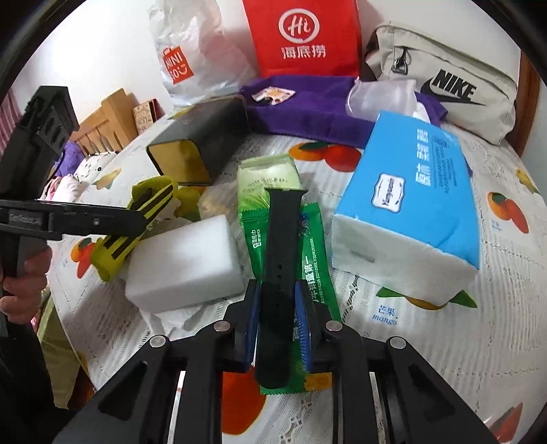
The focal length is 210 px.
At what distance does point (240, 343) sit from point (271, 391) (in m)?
0.055

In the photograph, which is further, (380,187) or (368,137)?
(368,137)

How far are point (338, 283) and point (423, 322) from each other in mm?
67

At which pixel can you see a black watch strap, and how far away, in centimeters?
(280, 260), 12.8 centimeters

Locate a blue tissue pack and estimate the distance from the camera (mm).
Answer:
(413, 202), 92 mm

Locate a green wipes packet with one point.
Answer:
[310,278]

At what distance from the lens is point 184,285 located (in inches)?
4.46

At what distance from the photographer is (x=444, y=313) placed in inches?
4.07

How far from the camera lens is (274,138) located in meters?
0.257

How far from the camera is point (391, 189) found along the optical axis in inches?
3.95

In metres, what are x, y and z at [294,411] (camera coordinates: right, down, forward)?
(0.009, 0.104, 0.089)

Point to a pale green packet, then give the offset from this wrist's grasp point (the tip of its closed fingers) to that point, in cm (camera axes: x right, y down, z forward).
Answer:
(266, 174), offset (-1.1, -8.5, 4.1)

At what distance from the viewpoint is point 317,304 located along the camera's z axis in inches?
3.85

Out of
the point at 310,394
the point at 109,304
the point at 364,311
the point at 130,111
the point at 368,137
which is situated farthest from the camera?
the point at 130,111

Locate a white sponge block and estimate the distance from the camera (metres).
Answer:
(185, 263), 0.120 metres

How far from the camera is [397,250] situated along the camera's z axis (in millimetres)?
93

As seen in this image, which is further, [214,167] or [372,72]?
[372,72]

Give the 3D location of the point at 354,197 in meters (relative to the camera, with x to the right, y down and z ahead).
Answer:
(0.040, -0.018, 0.104)

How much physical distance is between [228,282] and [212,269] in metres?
0.014

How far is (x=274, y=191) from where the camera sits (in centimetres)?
14.9

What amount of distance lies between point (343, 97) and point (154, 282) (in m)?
0.389

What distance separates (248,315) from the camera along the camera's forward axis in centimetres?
8.7
